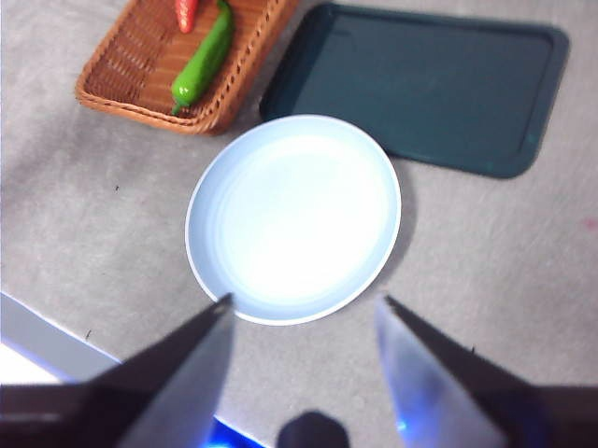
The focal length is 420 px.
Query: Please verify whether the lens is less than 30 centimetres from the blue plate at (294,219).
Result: No
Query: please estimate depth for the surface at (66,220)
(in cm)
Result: The surface at (66,220) sits about 46.9 centimetres away.
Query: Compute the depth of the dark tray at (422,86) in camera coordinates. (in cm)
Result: It's 40.4 centimetres away.
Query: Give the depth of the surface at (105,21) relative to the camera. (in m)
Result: Somewhere near 0.583 metres.
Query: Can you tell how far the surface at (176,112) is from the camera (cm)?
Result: Close to 45.4 centimetres.
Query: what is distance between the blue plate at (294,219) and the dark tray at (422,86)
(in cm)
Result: I get 17.7 centimetres.
